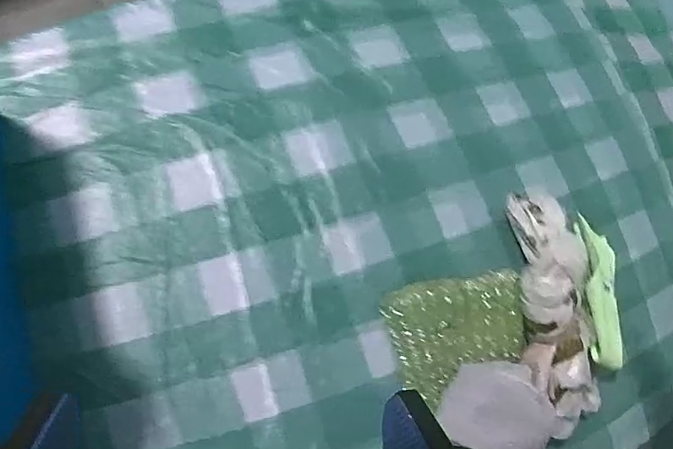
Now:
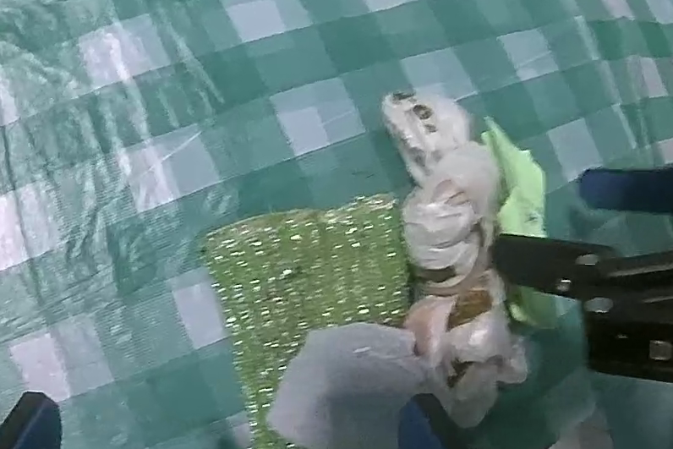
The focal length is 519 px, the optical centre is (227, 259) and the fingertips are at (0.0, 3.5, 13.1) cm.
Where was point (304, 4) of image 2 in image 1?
[447, 118]
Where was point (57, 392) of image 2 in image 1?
[265, 410]
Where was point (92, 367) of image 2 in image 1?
[296, 390]
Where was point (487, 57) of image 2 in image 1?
[576, 162]
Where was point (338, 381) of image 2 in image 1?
[488, 396]
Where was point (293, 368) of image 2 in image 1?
[450, 390]
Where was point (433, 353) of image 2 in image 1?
[541, 382]
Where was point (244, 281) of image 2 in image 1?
[412, 329]
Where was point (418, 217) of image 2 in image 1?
[534, 286]
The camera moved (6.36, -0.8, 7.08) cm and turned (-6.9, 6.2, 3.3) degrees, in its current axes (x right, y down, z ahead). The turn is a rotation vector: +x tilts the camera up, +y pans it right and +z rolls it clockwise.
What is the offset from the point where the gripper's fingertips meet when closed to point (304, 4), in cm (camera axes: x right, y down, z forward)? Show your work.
Match in image 1: (447, 118)
Lens distortion: too large to triangulate
Estimated depth ≈ 22.9 cm
Right of the camera ≈ 3.7 cm
Down from the camera ≈ -12.4 cm
Offset = (right, down, depth) - fingertips = (3.7, -12.4, 22.9) - (0.0, 3.5, 13.1) = (3.7, -15.9, 9.8) cm
Between the fingers? no
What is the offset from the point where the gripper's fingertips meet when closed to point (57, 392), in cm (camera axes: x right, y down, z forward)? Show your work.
Match in image 1: (265, 410)
Lens distortion: too large to triangulate
Estimated depth ≈ 19.7 cm
Right of the camera ≈ -6.9 cm
Down from the camera ≈ 5.4 cm
Offset = (right, down, depth) - fingertips = (-6.9, 5.4, 19.7) - (0.0, 3.5, 13.1) = (-6.9, 1.9, 6.6) cm
Between the fingers? no
